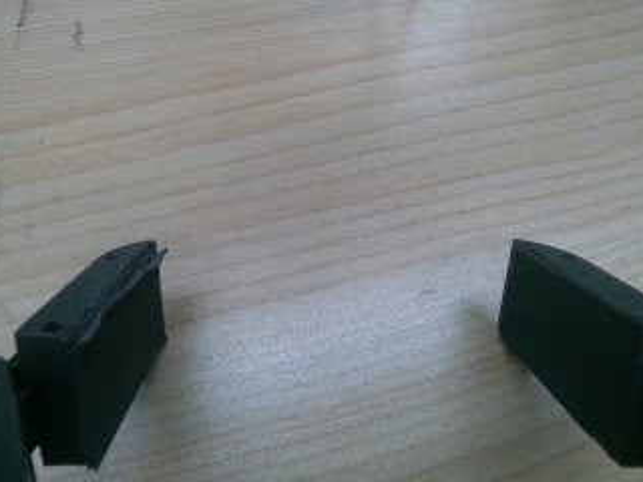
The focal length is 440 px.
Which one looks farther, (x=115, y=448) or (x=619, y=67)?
(x=619, y=67)

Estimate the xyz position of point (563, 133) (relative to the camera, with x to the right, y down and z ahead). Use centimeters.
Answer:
(7.4, -3.3, 13.9)

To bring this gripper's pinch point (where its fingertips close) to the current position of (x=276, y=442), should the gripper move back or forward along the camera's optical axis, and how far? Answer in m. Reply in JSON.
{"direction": "back", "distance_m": 0.019}

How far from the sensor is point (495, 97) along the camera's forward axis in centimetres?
14.5

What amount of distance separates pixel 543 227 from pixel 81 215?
0.13 metres

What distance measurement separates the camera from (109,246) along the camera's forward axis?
11.4cm

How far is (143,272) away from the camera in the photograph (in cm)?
7.8

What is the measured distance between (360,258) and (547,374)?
0.05m

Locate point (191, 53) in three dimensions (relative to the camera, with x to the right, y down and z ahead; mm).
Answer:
(-45, -66, 148)

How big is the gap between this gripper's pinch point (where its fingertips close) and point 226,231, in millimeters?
28

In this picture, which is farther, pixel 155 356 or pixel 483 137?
pixel 483 137

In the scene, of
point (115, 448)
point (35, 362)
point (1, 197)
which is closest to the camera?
point (35, 362)

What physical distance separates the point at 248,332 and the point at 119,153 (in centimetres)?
6.9

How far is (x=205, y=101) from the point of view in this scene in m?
0.14

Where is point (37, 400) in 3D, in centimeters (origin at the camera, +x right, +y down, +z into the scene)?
(-4.0, 2.2, 5.8)

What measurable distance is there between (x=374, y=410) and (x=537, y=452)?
0.117 feet

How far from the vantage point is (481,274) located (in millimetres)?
116

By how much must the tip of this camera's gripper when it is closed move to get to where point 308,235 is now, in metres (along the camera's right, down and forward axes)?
(-0.004, -0.009, 0.005)

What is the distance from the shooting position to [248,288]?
111 millimetres

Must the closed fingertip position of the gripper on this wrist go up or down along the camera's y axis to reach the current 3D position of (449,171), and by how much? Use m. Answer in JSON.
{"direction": "up", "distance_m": 0.028}

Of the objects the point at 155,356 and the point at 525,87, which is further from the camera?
the point at 525,87

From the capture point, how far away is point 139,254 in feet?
0.27

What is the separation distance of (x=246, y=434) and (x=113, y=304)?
4.6cm

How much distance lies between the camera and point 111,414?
68mm

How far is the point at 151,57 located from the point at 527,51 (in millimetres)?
130

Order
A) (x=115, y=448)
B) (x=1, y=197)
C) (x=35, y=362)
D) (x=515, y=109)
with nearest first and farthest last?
(x=35, y=362) → (x=115, y=448) → (x=1, y=197) → (x=515, y=109)

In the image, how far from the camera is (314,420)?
98 millimetres
